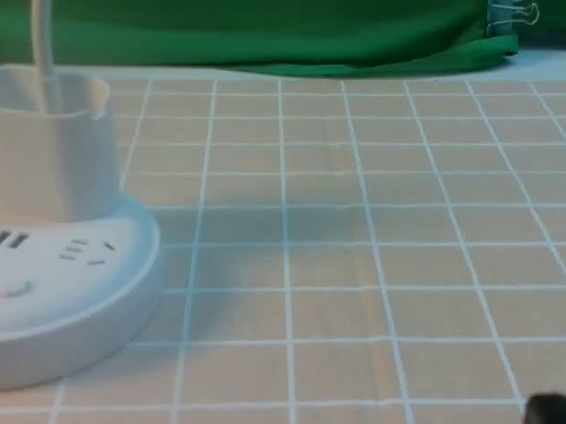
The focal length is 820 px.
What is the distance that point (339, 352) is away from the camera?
364 mm

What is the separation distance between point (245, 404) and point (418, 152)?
0.248 meters

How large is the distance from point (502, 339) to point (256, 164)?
199 mm

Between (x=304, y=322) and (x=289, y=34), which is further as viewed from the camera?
(x=289, y=34)

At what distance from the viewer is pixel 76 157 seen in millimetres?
377

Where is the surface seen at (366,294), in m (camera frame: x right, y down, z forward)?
(0.041, 0.041, 0.401)

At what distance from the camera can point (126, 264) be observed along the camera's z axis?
365mm

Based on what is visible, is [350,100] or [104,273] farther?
[350,100]

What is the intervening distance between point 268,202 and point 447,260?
0.109 metres

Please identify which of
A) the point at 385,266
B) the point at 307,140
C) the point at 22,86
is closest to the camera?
the point at 22,86

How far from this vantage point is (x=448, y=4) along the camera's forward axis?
24.62 inches

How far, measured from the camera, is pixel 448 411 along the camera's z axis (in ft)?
1.099

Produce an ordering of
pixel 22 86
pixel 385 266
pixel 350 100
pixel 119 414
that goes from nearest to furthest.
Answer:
pixel 119 414 → pixel 22 86 → pixel 385 266 → pixel 350 100

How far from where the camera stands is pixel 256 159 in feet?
1.691

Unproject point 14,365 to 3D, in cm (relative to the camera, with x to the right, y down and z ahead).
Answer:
(-10.7, 6.2, 33.6)

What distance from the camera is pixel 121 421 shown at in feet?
1.074

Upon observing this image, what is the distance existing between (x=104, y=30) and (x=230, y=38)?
0.093 meters

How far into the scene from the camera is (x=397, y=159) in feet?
1.701

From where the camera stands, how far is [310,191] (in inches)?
19.00

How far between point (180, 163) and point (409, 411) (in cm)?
23.6

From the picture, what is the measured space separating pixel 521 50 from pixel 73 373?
48.9cm

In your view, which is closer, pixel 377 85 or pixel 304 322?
pixel 304 322

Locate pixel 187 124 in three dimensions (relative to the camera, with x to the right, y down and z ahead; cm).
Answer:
(-6.3, -5.8, 55.3)
